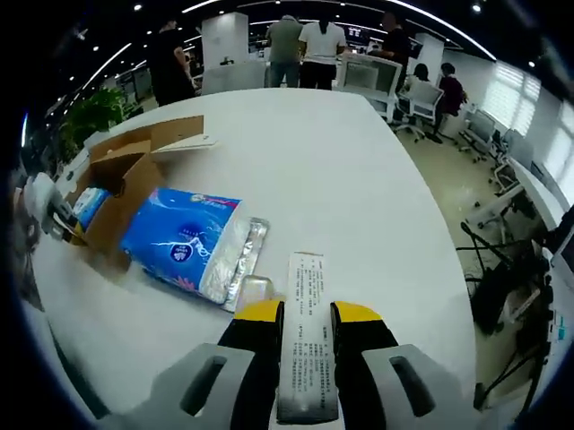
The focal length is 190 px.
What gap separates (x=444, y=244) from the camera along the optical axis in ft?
0.72

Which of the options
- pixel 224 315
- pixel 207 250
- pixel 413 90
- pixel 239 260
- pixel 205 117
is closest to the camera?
pixel 207 250

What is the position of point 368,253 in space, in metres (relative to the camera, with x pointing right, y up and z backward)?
(0.082, -0.042, -0.213)

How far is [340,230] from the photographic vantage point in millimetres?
234

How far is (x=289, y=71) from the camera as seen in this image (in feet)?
6.23

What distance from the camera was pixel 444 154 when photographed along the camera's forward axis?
7.361 ft

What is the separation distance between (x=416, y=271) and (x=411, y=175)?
0.21m

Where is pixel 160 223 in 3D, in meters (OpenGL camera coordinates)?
(-0.140, -0.005, -0.153)

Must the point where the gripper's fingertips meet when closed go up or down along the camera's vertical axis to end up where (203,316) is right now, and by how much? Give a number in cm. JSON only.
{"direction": "down", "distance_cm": 4.7}

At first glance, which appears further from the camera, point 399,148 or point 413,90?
point 413,90

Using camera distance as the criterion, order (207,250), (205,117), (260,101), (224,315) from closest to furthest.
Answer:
1. (207,250)
2. (224,315)
3. (205,117)
4. (260,101)

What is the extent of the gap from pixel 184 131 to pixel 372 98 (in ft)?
4.99

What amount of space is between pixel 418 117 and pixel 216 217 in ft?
9.82

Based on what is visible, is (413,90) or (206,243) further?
(413,90)

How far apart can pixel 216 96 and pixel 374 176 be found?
2.877 feet

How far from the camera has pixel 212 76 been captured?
0.89 meters

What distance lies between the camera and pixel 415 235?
231 mm

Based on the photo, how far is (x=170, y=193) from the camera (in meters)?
0.18

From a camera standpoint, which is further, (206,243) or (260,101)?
(260,101)

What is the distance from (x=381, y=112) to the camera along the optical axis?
1.33 meters

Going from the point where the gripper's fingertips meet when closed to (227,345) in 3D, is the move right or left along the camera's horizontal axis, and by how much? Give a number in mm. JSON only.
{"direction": "left", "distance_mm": 40}

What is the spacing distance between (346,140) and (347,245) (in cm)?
27.5

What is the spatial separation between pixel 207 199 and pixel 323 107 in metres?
0.55

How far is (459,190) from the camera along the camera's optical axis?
1.71m

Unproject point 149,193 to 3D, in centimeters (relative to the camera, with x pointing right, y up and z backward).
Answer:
(-22.8, 3.8, -21.9)

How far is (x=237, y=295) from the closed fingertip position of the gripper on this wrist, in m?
0.09

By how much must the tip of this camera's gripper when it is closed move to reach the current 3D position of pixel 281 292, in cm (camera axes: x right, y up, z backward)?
(-3.0, -2.0, -5.5)
